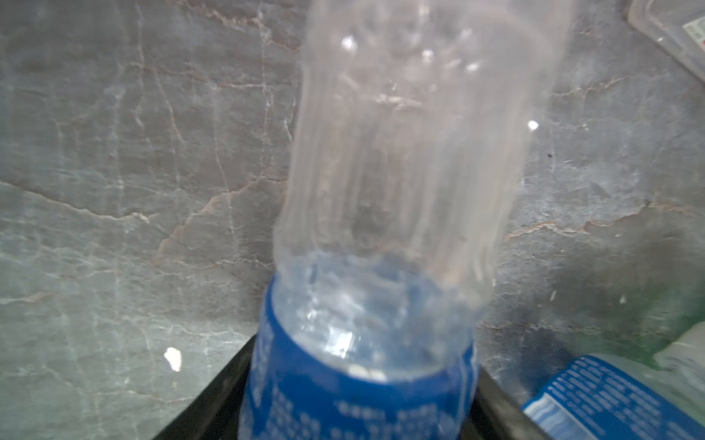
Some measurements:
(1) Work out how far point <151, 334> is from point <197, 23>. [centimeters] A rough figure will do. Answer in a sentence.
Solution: Measured point to point, point <151, 334> and point <197, 23> are 12 cm apart.
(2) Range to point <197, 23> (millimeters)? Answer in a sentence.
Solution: The estimated depth of point <197, 23> from the camera is 91 mm.
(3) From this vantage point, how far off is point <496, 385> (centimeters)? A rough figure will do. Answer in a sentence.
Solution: The estimated depth of point <496, 385> from the camera is 7 cm.
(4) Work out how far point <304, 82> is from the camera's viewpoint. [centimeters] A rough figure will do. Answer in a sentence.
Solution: The estimated depth of point <304, 82> from the camera is 10 cm.
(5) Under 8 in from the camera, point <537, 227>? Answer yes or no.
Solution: yes
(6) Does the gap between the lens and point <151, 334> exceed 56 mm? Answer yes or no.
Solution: yes
